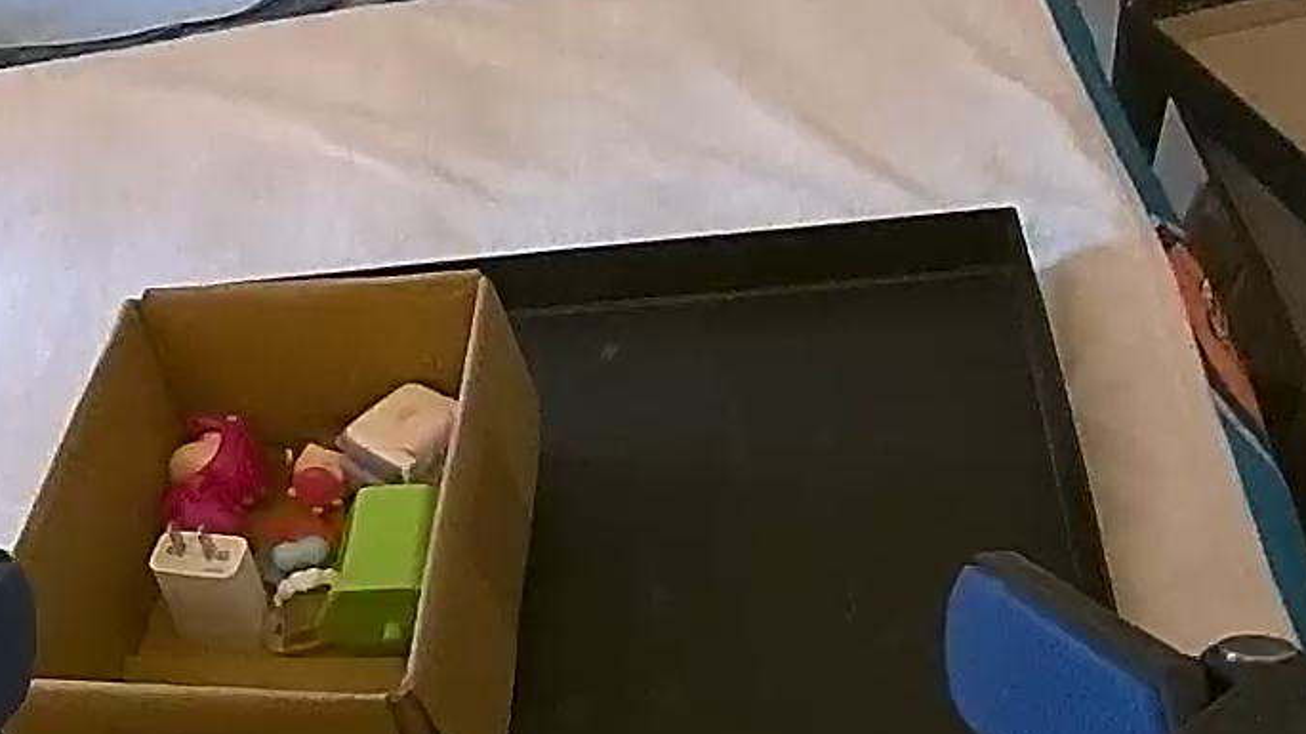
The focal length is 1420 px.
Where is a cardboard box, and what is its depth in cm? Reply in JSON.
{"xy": [143, 729], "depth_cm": 40.2}
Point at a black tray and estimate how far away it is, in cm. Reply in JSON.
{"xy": [780, 428], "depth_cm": 56.5}
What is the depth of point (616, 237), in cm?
68.8
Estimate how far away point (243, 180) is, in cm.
79.5
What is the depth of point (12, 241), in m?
0.798
